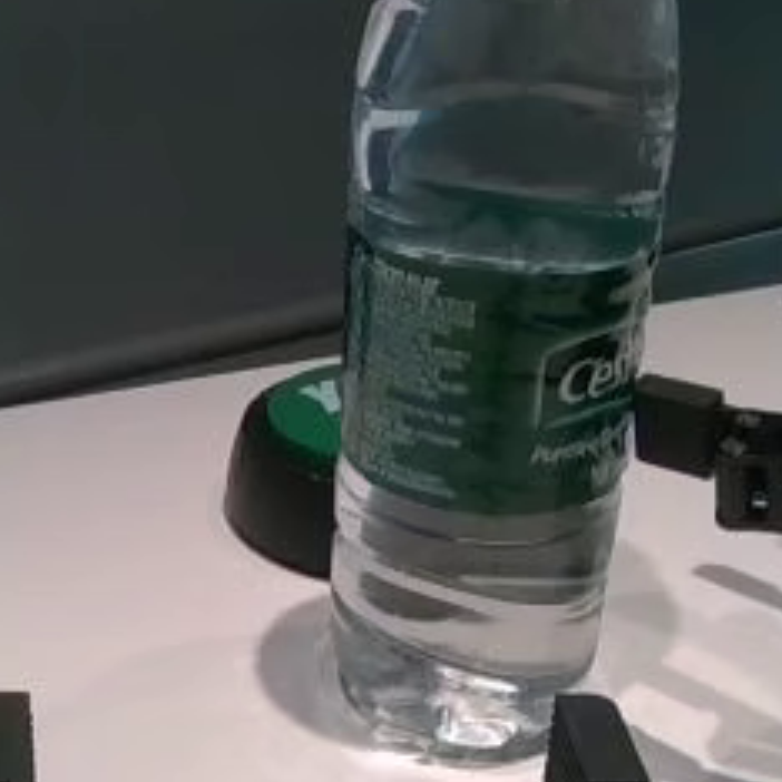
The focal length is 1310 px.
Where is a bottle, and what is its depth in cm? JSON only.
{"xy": [519, 51], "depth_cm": 22.0}
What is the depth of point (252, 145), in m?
0.90
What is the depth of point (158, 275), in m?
0.92
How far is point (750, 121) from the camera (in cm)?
120.4
